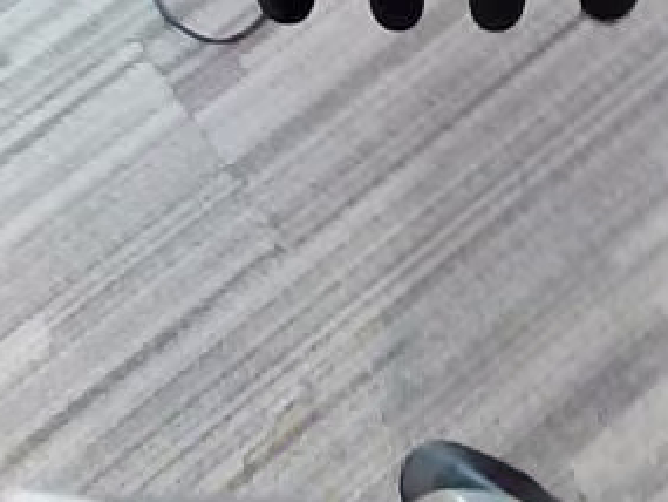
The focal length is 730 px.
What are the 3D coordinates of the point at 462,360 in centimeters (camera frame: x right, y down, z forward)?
(9.9, 8.4, 56.6)

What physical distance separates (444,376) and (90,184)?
1.263 ft

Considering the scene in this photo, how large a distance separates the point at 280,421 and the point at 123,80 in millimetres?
374

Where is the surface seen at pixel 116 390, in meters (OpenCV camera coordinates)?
(-0.172, 0.111, 0.667)

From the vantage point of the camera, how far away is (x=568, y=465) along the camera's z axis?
20.40 inches

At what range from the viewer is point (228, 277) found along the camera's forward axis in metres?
0.660

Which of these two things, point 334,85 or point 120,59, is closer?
point 334,85

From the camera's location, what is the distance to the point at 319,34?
701 millimetres

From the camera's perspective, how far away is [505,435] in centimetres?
54.0

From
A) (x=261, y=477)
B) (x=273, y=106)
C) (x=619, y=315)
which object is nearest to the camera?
(x=619, y=315)

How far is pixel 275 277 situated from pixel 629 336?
0.962 feet

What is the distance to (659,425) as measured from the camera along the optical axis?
1.642 feet

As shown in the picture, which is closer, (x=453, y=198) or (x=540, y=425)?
(x=540, y=425)

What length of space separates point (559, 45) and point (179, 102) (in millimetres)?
364

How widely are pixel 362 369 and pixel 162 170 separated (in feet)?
0.897

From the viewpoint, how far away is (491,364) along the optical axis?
0.557 meters

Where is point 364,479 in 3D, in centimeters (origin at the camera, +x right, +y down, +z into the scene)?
(2.5, 16.7, 57.0)

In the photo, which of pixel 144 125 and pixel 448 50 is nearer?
pixel 448 50

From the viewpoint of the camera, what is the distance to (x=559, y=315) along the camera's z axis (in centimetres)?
54.7

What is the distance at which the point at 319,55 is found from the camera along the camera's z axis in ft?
2.276

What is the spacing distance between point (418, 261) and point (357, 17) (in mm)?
253

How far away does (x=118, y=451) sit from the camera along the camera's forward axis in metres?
0.651

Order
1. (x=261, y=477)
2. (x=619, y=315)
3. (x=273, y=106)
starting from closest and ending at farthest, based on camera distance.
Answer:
(x=619, y=315) → (x=261, y=477) → (x=273, y=106)
